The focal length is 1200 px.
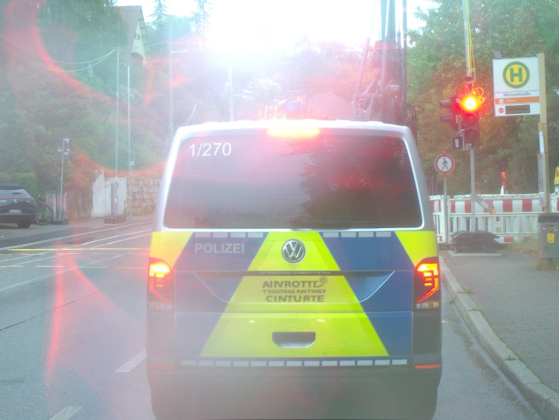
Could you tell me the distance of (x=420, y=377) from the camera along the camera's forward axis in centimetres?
694

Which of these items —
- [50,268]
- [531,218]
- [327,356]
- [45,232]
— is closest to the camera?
[327,356]

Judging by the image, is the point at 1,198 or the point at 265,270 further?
the point at 1,198

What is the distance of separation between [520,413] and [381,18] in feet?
165

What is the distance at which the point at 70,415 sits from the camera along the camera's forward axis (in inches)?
321

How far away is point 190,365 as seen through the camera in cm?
702

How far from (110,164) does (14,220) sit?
1003 cm

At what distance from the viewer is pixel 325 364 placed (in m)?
6.99

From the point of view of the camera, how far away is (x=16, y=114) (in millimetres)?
30447

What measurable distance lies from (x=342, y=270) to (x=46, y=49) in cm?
4246

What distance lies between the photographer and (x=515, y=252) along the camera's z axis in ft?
76.7

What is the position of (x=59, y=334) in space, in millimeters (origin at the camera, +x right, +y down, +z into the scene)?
(-2297, 1286, 12546)

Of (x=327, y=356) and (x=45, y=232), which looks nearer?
(x=327, y=356)

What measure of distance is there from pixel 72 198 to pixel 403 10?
23486 millimetres

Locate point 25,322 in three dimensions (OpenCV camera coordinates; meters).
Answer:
(-2.81, 1.23, 13.29)

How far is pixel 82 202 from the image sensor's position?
43.3 m

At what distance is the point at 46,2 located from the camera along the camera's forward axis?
48.9 meters

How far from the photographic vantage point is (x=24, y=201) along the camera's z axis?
36.9m

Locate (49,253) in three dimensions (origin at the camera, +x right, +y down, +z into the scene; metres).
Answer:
(-4.80, 0.91, 25.07)

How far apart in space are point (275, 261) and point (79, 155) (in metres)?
34.4

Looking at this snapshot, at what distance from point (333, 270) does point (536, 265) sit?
1395 centimetres

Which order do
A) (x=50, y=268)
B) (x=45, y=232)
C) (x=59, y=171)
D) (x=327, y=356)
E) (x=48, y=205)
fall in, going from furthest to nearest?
(x=59, y=171), (x=48, y=205), (x=45, y=232), (x=50, y=268), (x=327, y=356)

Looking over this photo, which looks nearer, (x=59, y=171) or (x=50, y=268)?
(x=50, y=268)
